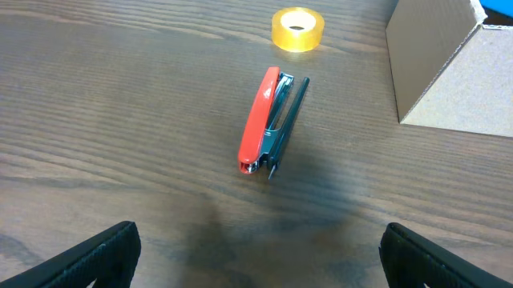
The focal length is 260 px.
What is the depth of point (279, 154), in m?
0.204
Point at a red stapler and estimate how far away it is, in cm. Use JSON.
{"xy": [264, 141], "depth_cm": 19.7}
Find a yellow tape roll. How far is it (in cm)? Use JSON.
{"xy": [298, 22], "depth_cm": 28.4}
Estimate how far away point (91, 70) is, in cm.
26.1
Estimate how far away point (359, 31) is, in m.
0.294
